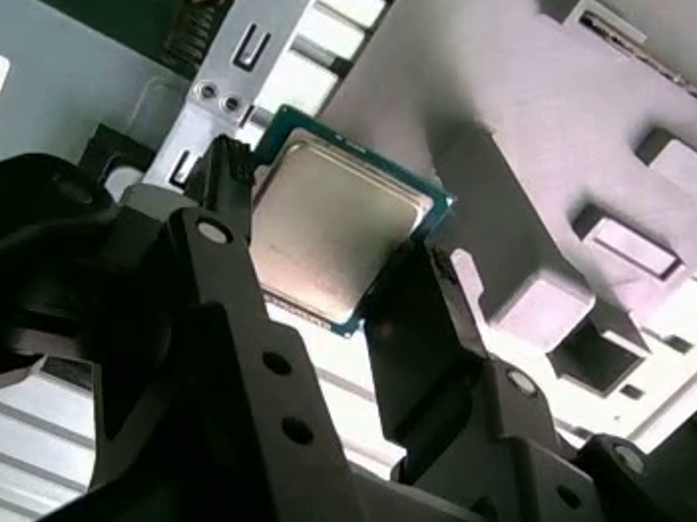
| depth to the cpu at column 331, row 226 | 5.9 in |
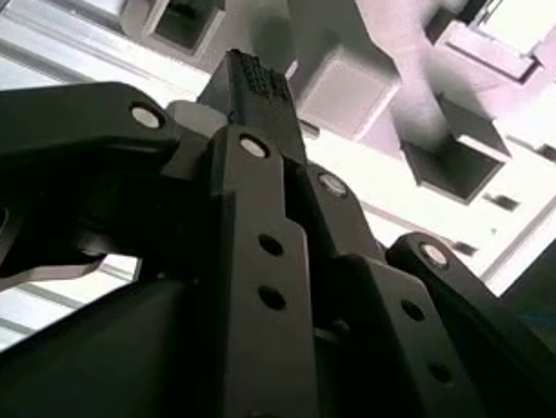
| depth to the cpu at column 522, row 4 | 14.0 in |
